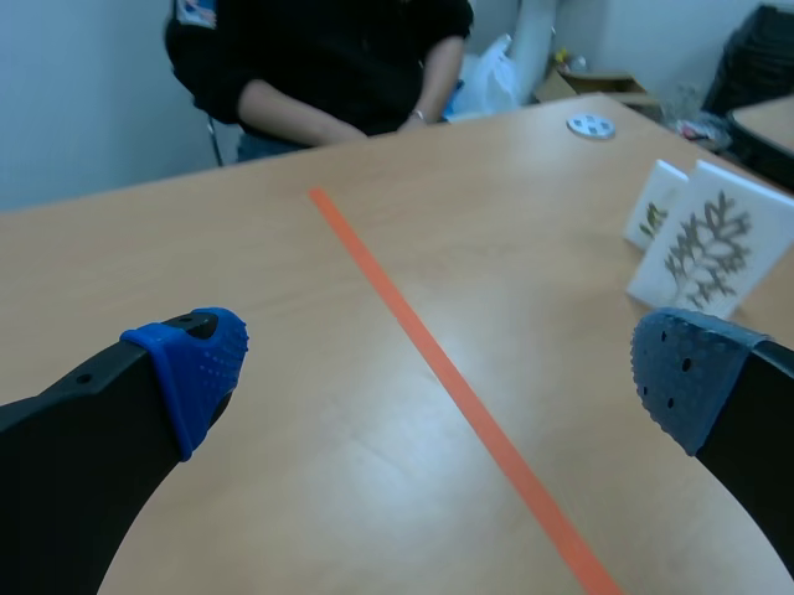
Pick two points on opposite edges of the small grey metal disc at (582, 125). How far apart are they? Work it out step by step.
True size ≈ 7.6 cm
Opposite edges: (566, 124), (614, 128)
Size in the image = √((614 − 566)² + (128 − 124)²) = 48 px
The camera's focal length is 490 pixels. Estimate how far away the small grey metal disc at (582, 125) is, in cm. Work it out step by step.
Distance from the camera = focal length × true size / size in the image = 490 × 7.6 / 48 = 77.6 cm
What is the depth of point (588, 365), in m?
0.44
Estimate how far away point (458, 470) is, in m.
0.36
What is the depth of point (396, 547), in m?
0.32
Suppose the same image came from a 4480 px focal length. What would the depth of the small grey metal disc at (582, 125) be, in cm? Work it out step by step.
Distance from the camera = focal length × true size / size in the image = 4480 × 7.6 / 48 = 709.3 cm
